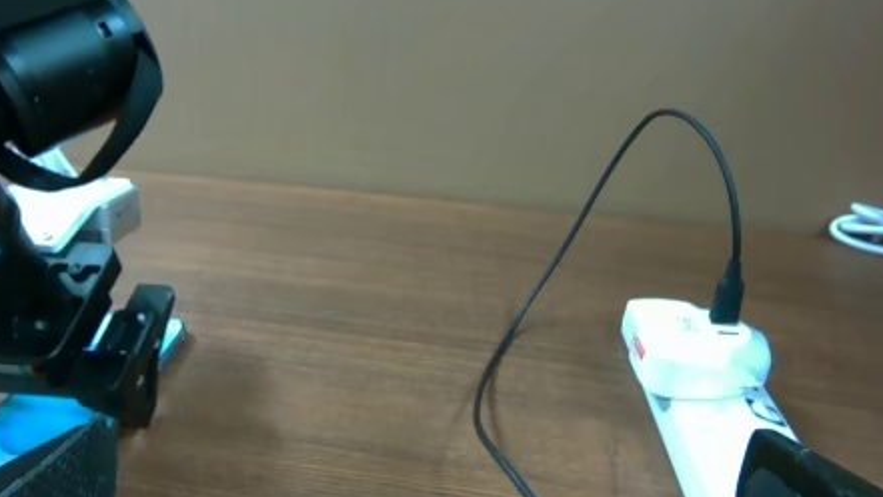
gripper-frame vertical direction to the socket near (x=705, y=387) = down
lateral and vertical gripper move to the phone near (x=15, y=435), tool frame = left 21cm; down 17cm
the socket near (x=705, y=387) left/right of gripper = right
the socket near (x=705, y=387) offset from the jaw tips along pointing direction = 20cm
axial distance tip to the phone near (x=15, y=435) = 18cm
